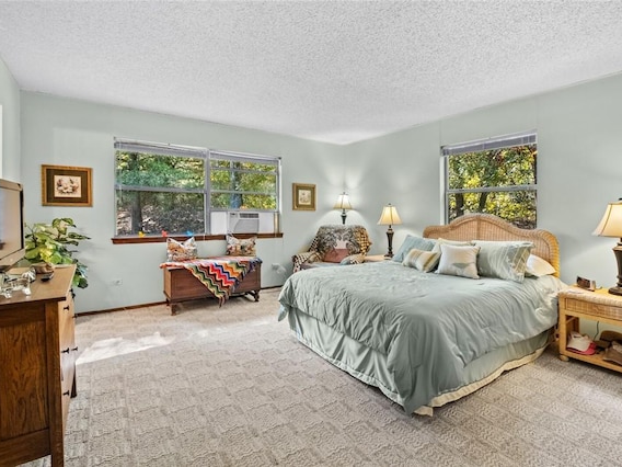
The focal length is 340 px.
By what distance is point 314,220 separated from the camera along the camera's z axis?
593cm

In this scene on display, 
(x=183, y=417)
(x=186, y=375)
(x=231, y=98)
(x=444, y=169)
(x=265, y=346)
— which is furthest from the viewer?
(x=444, y=169)

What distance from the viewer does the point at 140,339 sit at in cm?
335

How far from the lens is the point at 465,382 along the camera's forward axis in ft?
7.38

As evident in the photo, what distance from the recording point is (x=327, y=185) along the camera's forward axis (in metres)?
6.05

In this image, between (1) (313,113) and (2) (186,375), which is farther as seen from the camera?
(1) (313,113)

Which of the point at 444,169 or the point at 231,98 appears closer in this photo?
the point at 231,98

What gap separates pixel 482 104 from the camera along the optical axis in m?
3.90

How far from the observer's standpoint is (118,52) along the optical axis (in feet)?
9.01

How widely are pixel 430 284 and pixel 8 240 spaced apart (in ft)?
9.32

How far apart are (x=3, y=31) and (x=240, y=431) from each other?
10.5 feet

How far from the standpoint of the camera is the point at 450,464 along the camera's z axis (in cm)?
166

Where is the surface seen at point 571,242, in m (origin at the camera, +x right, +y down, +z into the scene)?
(2.57, 0.09, 3.33)

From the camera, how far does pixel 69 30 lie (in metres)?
2.44

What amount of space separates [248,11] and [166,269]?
3070 mm

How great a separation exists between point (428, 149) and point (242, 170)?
8.98 ft

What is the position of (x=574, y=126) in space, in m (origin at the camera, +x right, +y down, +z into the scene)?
(2.57, -1.04, 3.29)

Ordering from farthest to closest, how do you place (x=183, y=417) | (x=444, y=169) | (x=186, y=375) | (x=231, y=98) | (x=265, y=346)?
(x=444, y=169)
(x=231, y=98)
(x=265, y=346)
(x=186, y=375)
(x=183, y=417)

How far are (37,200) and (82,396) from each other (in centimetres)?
258

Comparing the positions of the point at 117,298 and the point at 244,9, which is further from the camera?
the point at 117,298

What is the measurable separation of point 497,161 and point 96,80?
4413 millimetres

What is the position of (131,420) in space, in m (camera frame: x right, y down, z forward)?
(-1.07, 1.11, 2.05)

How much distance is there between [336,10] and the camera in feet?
7.02
